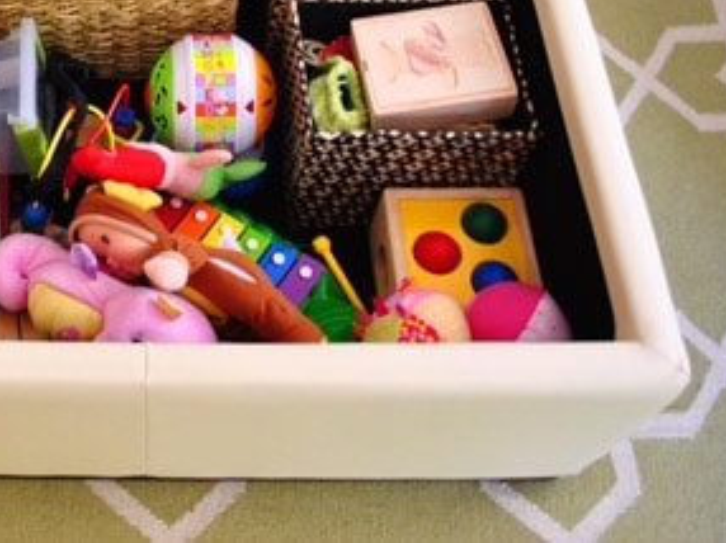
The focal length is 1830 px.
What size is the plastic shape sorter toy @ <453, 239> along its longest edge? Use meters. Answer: 0.15 m.
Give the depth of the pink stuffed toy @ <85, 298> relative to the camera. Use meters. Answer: 1.67 m.
